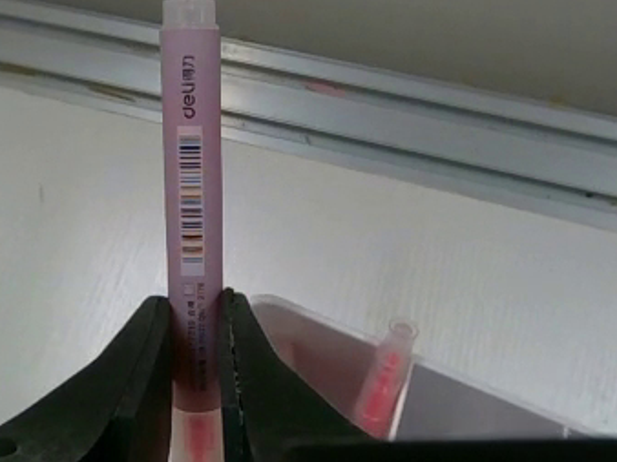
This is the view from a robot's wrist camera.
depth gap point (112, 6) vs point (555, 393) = 8.4 centimetres
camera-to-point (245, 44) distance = 39.3 centimetres
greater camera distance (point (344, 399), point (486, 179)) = Point (486, 179)
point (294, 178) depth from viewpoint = 34.7 centimetres
